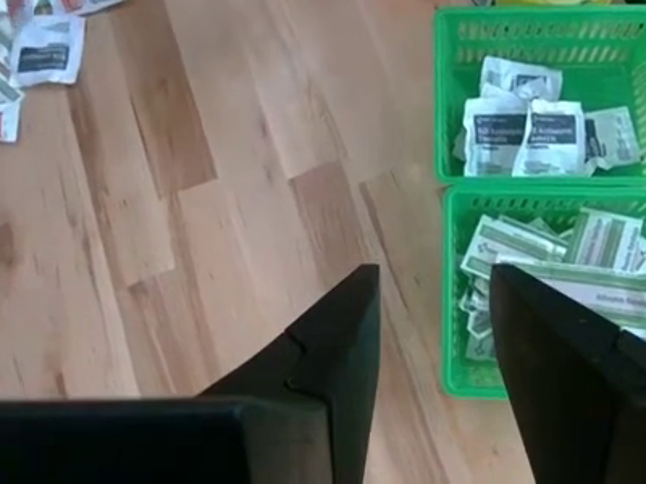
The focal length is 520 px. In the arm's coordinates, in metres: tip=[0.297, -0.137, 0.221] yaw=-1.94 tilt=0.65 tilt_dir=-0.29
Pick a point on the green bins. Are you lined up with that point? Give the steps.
Green bins: pixel (572, 208)
Where the gripper would land, going straight down: (433, 323)
Error right in the picture ≈ 0.083 m
Error up in the picture ≈ 0.064 m
Picture right, in the arm's axes = (cos(yaw), sin(yaw)) = (cos(-1.94), sin(-1.94)) = (-0.361, -0.933)
Picture up, in the arm's axes = (-sin(yaw), cos(yaw)) = (0.933, -0.361)
Move = error right × picture right + error up × picture up = 0.083 × (-0.361, -0.933) + 0.064 × (0.933, -0.361) = (0.030, -0.101) m
Target = tip + move = (0.297, -0.137) + (0.030, -0.101) = (0.327, -0.238) m
Length of the move = √(0.030² + (-0.101)²) = 0.105 m
Lined up (within 0.02 m)? 0.105 ≥ 0.02, so no
